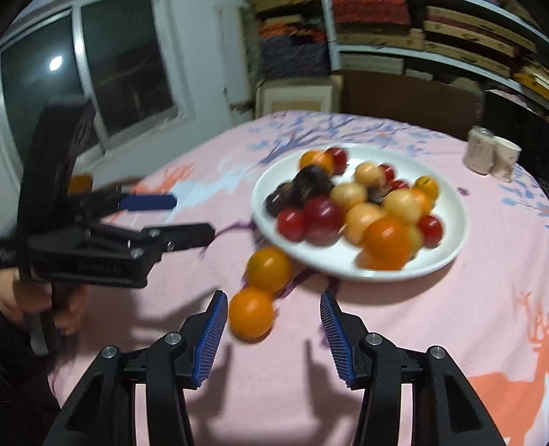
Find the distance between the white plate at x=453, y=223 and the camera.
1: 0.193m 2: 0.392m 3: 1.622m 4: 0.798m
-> 1
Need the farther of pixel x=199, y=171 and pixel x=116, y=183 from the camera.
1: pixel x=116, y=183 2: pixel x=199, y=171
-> 1
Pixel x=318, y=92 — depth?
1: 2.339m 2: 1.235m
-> 2
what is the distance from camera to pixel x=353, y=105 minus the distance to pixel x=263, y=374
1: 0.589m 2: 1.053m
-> 2
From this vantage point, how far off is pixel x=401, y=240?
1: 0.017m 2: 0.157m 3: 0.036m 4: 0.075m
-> 2
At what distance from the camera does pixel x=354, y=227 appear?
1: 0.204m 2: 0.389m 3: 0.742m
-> 1
